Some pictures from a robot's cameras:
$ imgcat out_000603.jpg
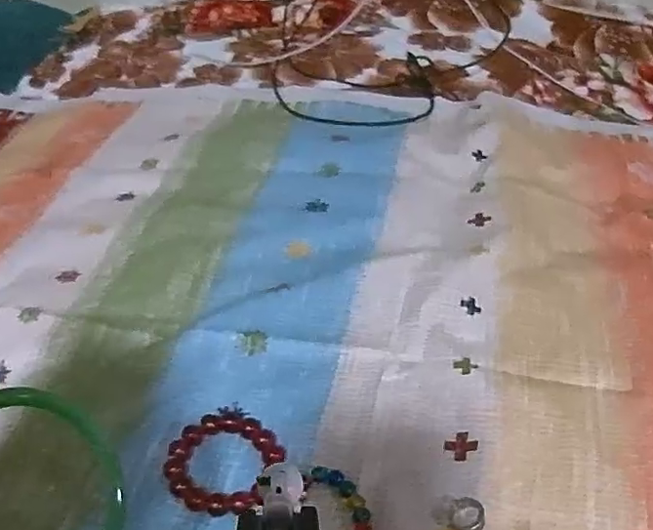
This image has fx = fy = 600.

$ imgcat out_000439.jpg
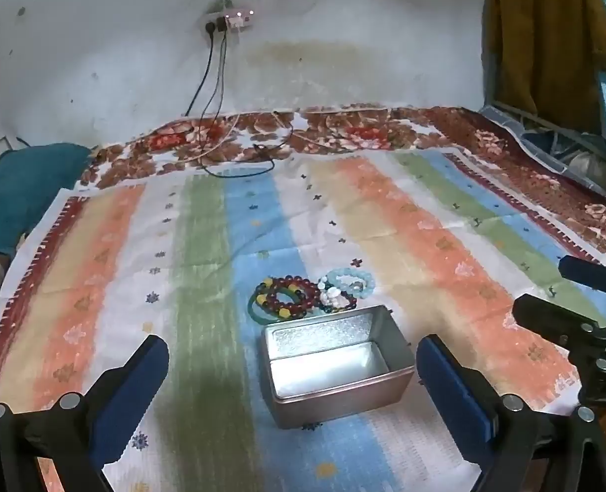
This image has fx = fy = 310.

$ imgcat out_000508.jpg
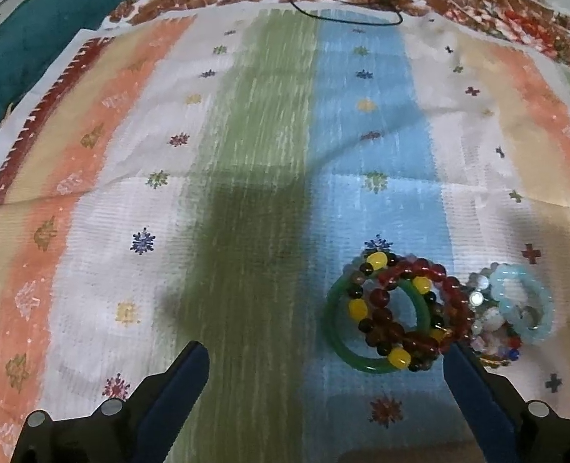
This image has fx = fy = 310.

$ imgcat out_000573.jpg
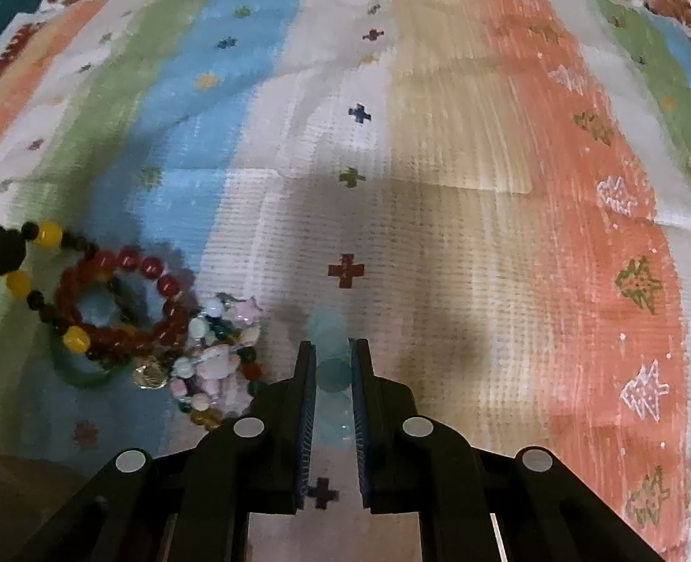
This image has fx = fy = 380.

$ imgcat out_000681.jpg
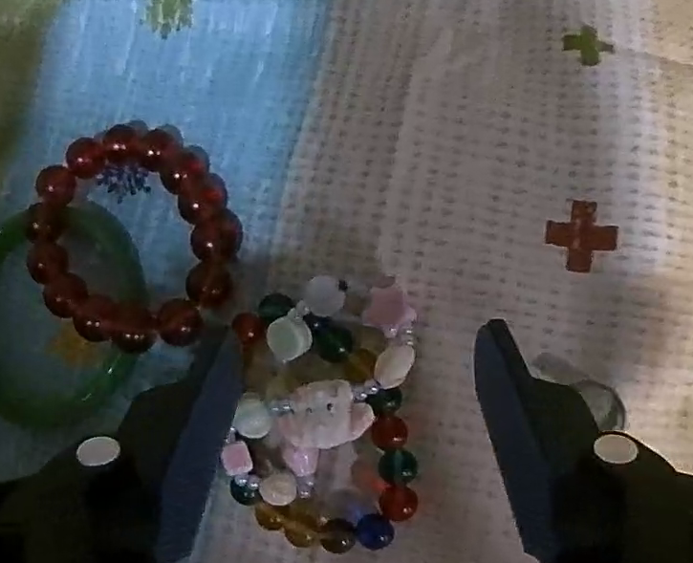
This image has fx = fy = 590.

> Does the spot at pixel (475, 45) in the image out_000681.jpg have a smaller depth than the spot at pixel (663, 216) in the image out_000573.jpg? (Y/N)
Y.
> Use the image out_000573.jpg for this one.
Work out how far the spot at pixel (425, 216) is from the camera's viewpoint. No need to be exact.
0.22 metres.
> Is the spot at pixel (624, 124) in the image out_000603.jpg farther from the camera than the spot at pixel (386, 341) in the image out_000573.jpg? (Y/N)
Y.
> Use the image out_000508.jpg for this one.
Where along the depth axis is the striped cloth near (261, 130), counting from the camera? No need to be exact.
0.29 metres.
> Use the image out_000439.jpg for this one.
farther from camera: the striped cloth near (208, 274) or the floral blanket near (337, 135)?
The floral blanket.
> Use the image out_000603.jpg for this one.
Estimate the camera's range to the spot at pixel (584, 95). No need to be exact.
0.71 metres.
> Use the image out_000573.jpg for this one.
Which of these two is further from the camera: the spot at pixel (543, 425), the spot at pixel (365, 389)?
The spot at pixel (543, 425).
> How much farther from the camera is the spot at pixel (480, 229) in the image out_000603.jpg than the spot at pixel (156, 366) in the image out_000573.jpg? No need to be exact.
0.30 metres.
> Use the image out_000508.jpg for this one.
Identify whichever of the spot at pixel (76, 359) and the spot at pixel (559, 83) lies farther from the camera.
The spot at pixel (559, 83).
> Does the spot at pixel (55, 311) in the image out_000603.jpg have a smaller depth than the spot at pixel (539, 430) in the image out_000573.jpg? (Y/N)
N.
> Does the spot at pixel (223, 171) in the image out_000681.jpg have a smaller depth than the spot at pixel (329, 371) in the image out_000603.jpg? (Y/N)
Y.
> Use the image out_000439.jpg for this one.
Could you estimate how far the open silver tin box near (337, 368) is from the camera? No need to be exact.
0.34 metres.
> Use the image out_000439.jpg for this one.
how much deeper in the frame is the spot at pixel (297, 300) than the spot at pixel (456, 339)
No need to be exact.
0.07 metres.
